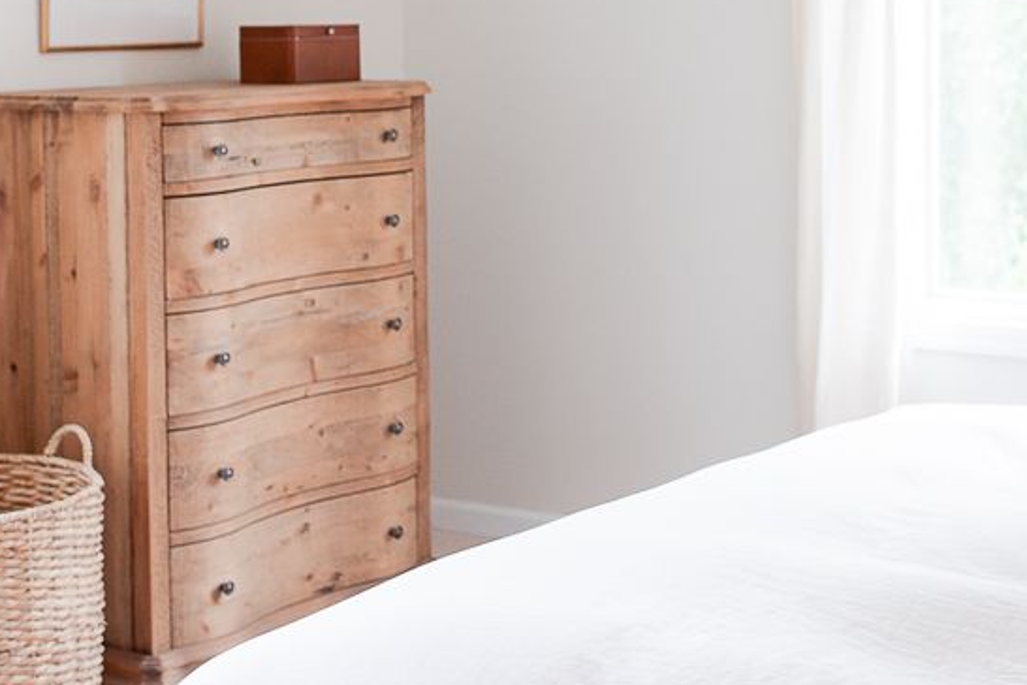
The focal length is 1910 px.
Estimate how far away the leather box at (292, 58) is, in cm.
443.8
